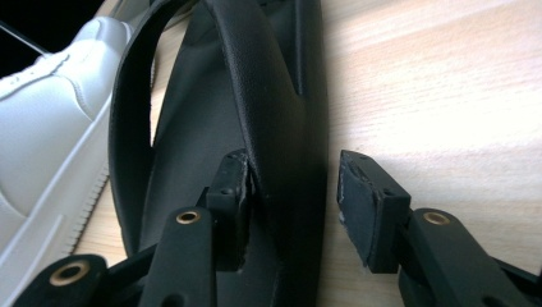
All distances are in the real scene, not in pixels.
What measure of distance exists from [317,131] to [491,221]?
0.060m

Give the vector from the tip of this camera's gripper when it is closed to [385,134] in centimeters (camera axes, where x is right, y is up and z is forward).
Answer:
(3.8, 1.4, 0.1)

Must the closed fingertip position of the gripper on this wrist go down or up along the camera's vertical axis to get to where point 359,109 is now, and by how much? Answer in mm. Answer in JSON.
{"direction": "up", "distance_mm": 26}

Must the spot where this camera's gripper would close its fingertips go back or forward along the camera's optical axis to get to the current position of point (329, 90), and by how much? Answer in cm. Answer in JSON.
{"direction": "forward", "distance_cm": 2.8}

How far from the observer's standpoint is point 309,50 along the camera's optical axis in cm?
12.1

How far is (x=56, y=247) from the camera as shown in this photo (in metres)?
0.197

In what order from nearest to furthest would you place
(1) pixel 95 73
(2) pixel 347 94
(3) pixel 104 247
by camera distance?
(2) pixel 347 94
(3) pixel 104 247
(1) pixel 95 73

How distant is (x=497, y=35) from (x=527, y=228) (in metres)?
0.074

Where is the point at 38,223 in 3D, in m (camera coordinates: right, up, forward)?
(-0.159, -0.048, 0.189)

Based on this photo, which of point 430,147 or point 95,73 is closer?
point 430,147

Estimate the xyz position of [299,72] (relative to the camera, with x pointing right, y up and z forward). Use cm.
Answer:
(1.2, 3.3, 11.2)

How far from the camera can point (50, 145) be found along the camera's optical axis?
0.197 metres

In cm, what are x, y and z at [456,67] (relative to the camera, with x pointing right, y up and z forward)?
(7.4, 3.4, 10.9)

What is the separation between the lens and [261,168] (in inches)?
3.28

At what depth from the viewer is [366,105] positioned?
0.125 meters

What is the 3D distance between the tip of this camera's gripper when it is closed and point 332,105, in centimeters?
4.2

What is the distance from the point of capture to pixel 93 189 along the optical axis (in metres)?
0.219

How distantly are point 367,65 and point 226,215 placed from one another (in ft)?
0.339

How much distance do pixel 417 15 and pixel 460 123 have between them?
63mm

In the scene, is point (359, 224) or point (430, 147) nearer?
point (359, 224)

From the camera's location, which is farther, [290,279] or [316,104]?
[316,104]

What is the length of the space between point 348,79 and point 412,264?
0.313 ft

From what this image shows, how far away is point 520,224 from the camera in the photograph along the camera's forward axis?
79 mm

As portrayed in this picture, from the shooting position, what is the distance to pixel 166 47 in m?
0.287

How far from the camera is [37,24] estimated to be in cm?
108.5

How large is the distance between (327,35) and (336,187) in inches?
3.95

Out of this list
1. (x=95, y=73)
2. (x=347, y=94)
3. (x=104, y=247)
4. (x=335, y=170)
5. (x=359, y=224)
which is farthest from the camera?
(x=95, y=73)
